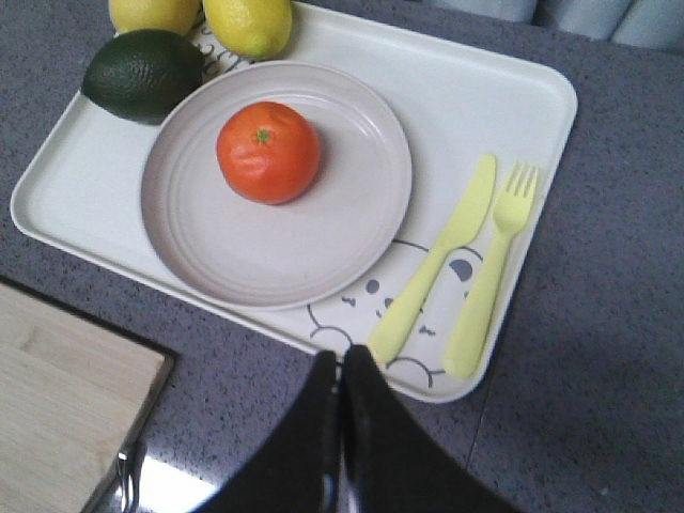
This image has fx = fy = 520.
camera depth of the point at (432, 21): 43.9cm
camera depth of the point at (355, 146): 40.6cm
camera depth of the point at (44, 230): 40.7cm
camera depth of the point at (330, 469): 7.1cm
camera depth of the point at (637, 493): 31.3cm
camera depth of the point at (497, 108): 40.2cm
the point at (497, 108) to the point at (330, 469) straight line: 37.7cm
